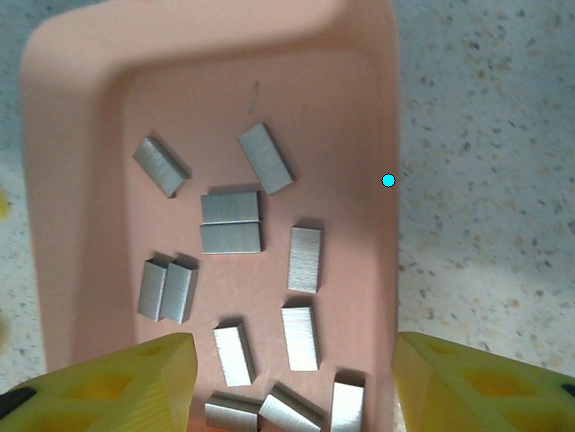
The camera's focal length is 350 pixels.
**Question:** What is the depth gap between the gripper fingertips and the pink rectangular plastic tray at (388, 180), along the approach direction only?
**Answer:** around 5.4 cm

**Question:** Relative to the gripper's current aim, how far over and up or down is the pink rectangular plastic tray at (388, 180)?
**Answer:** 3.5 cm right, 2.8 cm up

